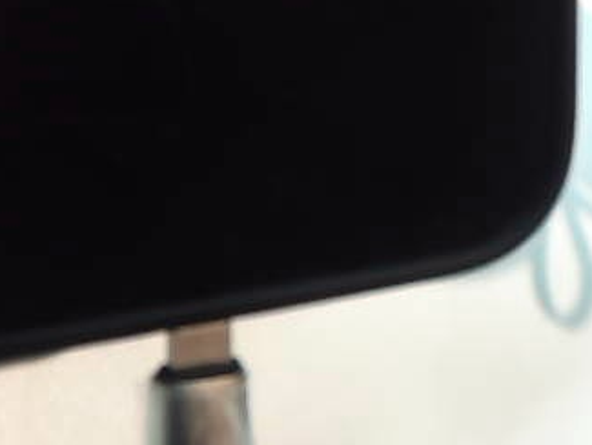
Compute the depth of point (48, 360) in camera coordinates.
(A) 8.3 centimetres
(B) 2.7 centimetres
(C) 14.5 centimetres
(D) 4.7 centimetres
C
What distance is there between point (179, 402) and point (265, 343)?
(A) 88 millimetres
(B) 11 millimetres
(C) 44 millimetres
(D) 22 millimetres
A
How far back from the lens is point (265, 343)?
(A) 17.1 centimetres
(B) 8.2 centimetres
A
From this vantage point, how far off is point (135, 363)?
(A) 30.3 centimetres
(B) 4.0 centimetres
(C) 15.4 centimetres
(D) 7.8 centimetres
C
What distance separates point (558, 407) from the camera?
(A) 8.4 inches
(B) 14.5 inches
A
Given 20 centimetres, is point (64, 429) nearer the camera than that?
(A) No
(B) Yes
B
